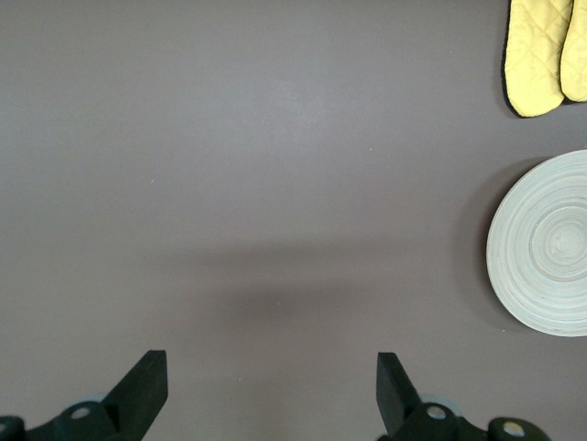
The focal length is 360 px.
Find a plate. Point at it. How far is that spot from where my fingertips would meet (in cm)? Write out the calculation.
Where the fingertips would meet: at (274, 359), depth ~ 16.4 cm
Plate: at (537, 241), depth ~ 56.7 cm
Ahead = object depth - fingertip depth = 56.7 - 16.4 = 40.3 cm
Right of the fingertips ~ 39.7 cm
Down from the fingertips ~ -3.5 cm
Distance = sqrt(ahead**2 + right**2 + down**2) = sqrt(40.3**2 + 39.7**2 + (-3.5)**2) = 56.7 cm
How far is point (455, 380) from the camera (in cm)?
61.9
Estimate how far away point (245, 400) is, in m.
0.616
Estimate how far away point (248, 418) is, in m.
0.622
